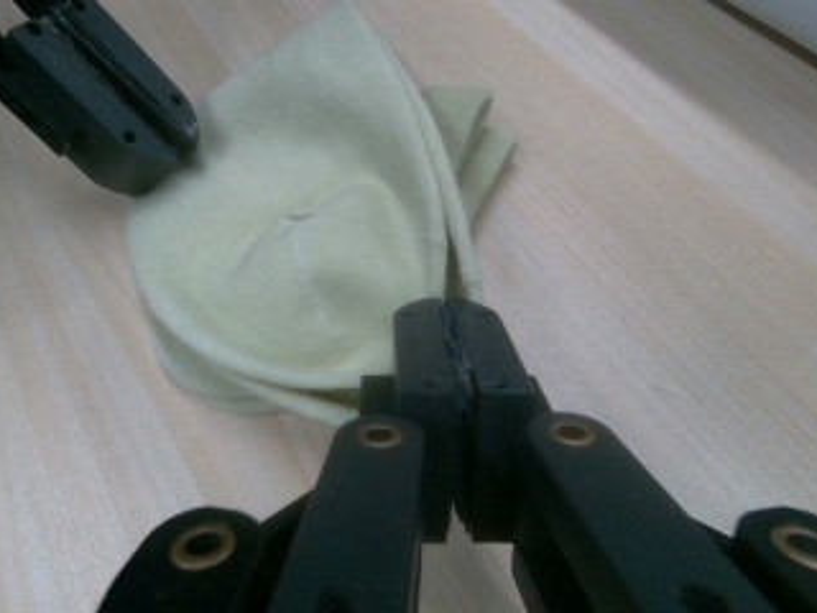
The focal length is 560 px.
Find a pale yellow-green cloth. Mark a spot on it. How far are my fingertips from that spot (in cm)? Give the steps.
Where the fingertips would meet: pixel (433, 338), depth ≈ 11.2 cm
Pale yellow-green cloth: pixel (302, 233), depth ≈ 10.1 cm
Ahead = object depth − fingertip depth = 10.1 − 11.2 = -1.1 cm
Right of the fingertips ≈ -2.5 cm
Down from the fingertips ≈ -2.0 cm
Straight-line distance = √(ahead² + right² + down²) = √((-1.1)² + (-2.5)² + (-2.0)²) = 3.4 cm
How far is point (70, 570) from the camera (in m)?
0.11
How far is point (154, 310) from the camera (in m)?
0.11
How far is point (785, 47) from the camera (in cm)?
15.3
